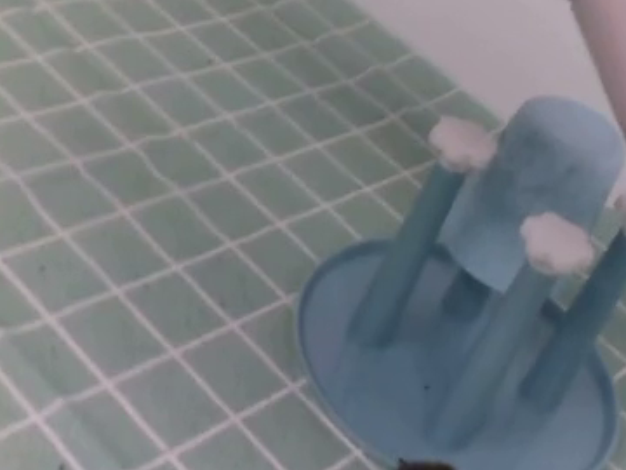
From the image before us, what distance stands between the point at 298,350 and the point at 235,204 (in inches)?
4.84

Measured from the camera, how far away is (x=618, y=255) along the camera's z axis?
0.502 m

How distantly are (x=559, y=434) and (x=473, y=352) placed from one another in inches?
4.10

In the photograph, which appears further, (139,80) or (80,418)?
(139,80)

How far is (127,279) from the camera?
58.0cm

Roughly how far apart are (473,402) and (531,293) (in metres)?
0.077

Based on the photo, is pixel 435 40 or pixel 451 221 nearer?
pixel 451 221

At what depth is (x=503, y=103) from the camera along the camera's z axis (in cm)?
81.1

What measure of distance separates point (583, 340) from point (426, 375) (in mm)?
87

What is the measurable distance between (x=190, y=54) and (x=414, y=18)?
198 mm

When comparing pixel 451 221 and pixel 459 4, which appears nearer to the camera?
pixel 451 221

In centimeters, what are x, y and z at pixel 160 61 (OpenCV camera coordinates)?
(-10.7, -12.2, 74.5)

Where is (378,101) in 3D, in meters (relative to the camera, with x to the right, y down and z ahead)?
(0.049, -0.099, 0.784)

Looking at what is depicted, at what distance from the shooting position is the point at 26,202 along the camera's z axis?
1.979 feet

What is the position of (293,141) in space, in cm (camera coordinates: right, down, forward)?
(-1.4, -6.4, 71.7)

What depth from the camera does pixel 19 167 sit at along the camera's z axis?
2.042ft

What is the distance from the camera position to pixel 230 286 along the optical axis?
597 millimetres

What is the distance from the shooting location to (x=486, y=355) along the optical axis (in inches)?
19.39

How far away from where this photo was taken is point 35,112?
0.664 metres

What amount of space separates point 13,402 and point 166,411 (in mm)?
72

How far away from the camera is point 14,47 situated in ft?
2.324
